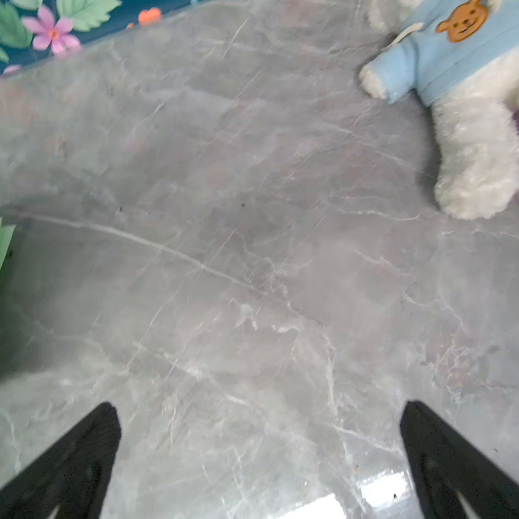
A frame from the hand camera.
- what is distance of the bear seen at (498, 112) to the camera
I need it in m.
- about 0.281 m
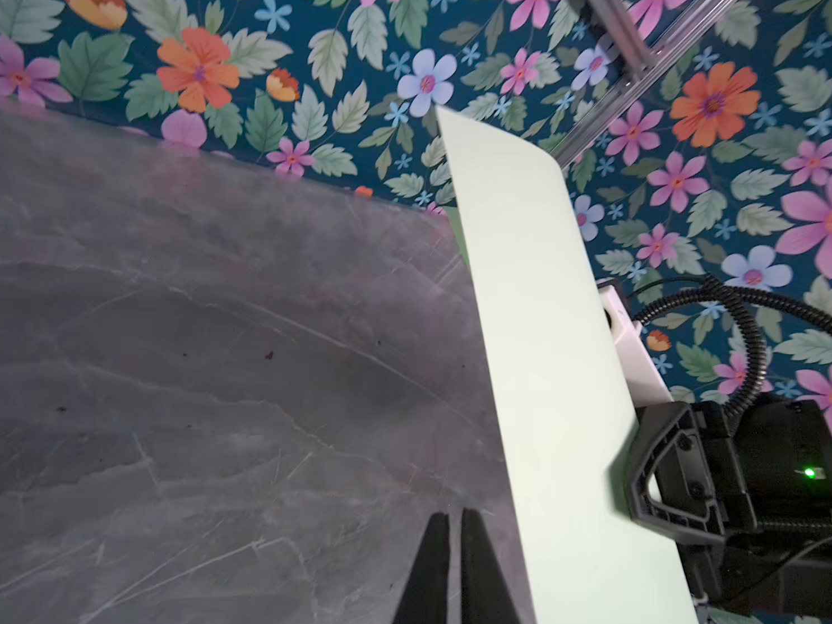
- what is distance of the paper seen at (546, 328) to the camera
I need it in m.
- about 0.170 m
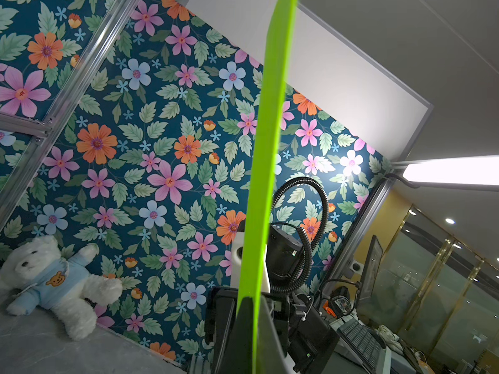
- what is distance of the paper seen at (268, 128) to the camera
I need it in m.
- about 0.066 m
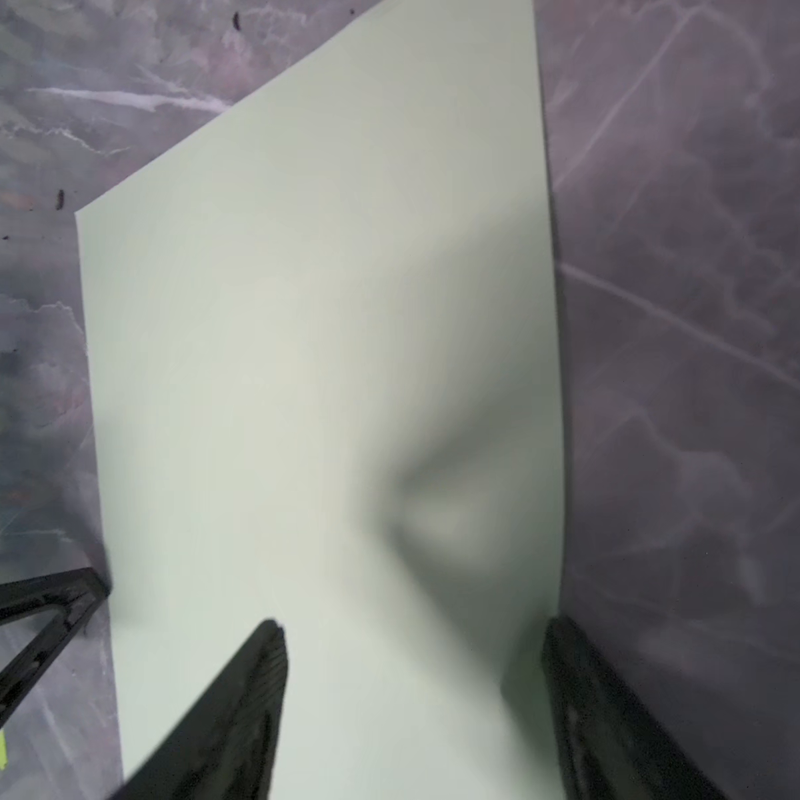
- what is distance of the paper seen at (317, 346) to the camera
I need it in m.
- about 0.123 m
